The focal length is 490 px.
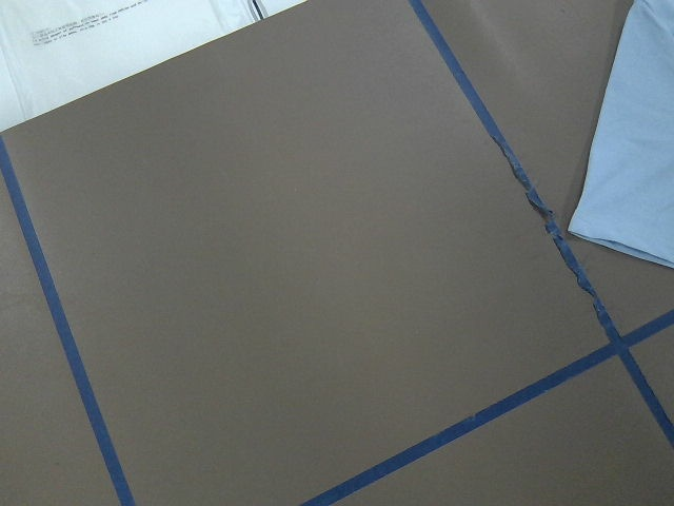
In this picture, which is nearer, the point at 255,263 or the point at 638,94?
the point at 255,263

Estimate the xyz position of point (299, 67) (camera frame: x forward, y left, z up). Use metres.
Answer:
(0.451, 0.035, 0.173)

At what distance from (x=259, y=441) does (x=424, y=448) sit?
130mm

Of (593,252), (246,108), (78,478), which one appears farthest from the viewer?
(246,108)

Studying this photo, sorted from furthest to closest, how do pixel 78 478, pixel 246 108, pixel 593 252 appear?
pixel 246 108, pixel 593 252, pixel 78 478

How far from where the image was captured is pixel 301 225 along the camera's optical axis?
42.0cm

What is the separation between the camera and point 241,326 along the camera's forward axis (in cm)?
40.3

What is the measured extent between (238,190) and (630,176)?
13.46 inches

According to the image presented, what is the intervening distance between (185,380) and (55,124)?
0.851 ft

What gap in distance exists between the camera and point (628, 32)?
455 mm

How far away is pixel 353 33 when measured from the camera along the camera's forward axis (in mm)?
458

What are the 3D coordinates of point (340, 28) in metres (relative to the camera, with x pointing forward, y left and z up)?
(0.458, -0.003, 0.212)

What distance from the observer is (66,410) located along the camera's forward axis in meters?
0.390

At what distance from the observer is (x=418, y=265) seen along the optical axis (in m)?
0.413

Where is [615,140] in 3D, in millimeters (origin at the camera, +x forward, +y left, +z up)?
(434, -247, 102)

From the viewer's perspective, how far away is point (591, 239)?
1.364 ft

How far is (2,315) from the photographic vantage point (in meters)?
0.406

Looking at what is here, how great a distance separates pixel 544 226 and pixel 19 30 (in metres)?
0.619

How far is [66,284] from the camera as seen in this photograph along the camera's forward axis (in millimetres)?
411

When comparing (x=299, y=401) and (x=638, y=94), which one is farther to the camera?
(x=638, y=94)

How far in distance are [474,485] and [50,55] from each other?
0.625m

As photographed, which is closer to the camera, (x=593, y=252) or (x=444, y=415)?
(x=444, y=415)

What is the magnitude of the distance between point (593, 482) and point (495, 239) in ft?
0.665
